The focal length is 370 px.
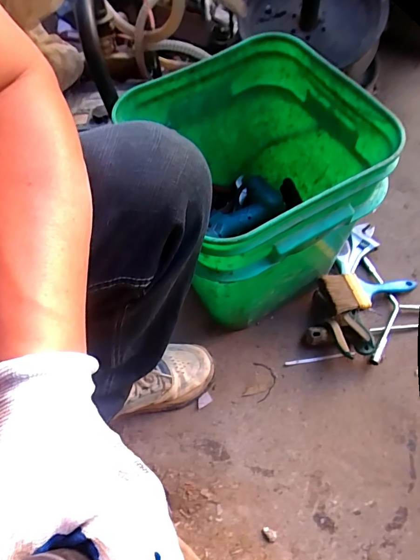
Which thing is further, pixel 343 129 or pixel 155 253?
pixel 343 129

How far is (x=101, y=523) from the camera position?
0.154 meters

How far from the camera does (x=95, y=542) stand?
150 millimetres

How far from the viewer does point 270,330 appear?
688 mm

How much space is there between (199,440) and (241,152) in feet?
1.699

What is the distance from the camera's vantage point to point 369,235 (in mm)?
740

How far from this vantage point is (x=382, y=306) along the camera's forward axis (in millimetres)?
684

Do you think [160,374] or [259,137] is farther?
[259,137]

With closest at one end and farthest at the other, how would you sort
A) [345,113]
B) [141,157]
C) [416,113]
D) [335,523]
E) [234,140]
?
1. [141,157]
2. [345,113]
3. [335,523]
4. [234,140]
5. [416,113]

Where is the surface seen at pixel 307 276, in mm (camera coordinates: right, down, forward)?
(164, -6, 626)

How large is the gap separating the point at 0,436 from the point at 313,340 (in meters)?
0.555

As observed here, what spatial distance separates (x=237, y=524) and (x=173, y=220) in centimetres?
50.5

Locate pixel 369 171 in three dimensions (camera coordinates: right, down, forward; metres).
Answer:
(0.178, -0.121, 0.416)

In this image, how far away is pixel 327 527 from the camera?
55.5 centimetres

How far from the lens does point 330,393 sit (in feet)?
2.092

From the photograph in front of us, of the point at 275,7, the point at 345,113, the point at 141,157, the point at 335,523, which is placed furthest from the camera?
the point at 275,7

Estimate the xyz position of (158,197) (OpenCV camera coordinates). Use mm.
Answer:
(-38, -60, 273)

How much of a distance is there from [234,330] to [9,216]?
519 millimetres

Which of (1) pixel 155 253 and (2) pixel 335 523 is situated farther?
(2) pixel 335 523

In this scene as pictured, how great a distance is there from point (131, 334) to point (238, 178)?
432mm

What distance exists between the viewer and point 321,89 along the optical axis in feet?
1.697

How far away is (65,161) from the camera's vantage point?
24.2cm

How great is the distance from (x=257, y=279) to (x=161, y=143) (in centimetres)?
27.8
